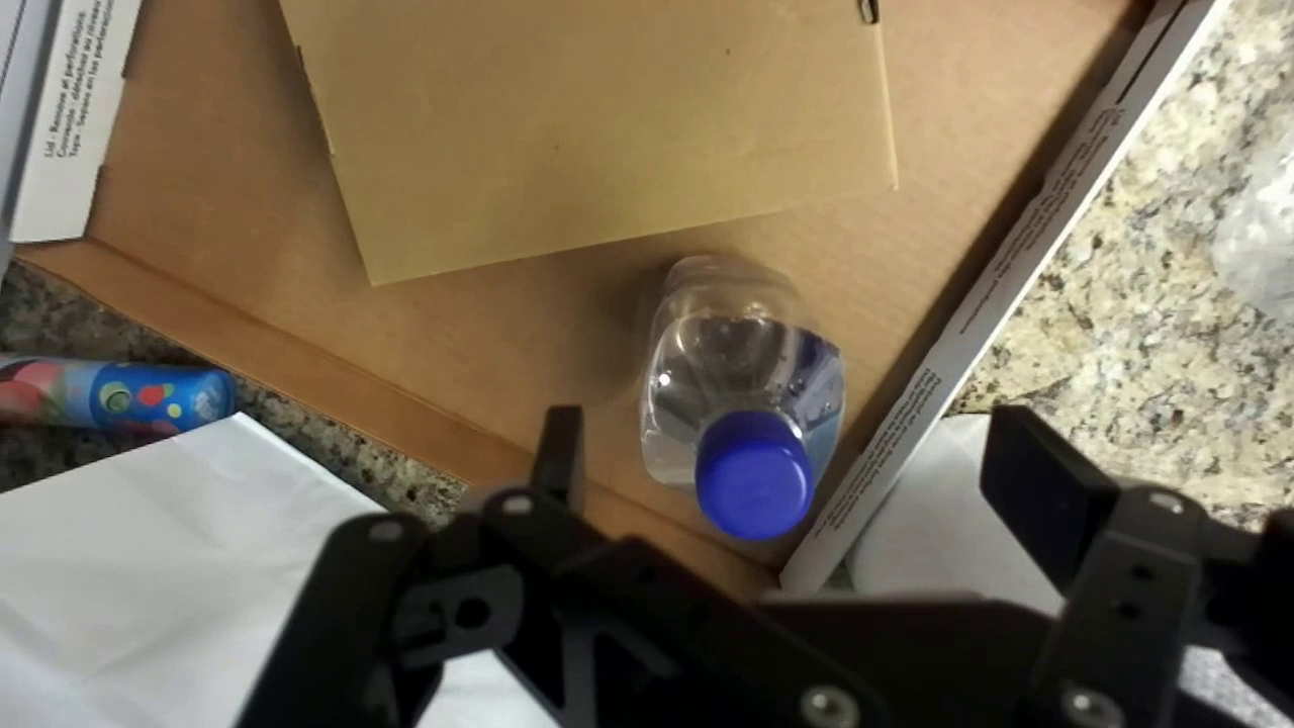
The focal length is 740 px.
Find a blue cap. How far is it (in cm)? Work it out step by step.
Position in the image: (757, 488)
Edges: (755, 411), (755, 541)
Size in the image = 541 − 411 = 130 px
Real size ≈ 3.3 cm
Depth = focal length × real size ÷ size in the image = 740 × 3.3 ÷ 130 = 18.8 cm
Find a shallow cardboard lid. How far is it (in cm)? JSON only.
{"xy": [485, 348], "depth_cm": 36.7}
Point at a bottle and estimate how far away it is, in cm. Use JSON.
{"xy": [727, 368], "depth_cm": 22.3}
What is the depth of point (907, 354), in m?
0.358
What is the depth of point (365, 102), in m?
0.307
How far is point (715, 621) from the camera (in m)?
0.084
